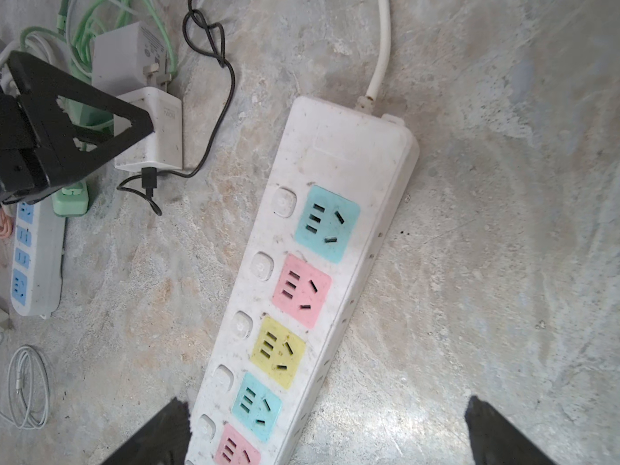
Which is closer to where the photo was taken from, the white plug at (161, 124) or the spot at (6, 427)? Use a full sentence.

Of the two, the white plug at (161, 124) and the spot at (6, 427), the one nearest the camera is the white plug at (161, 124).

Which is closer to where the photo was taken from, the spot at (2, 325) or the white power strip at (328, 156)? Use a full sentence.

Of the two, the spot at (2, 325) and the white power strip at (328, 156), the one nearest the camera is the white power strip at (328, 156).

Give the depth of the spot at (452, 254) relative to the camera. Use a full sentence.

From where the picture was taken, the spot at (452, 254) is about 17.2cm away.

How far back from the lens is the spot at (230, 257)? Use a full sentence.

In this image, the depth of the spot at (230, 257) is roughly 25.5cm.

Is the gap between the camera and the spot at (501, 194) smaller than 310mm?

Yes

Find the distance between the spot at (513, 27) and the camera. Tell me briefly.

Measured from the camera, the spot at (513, 27) is 16.0cm away.

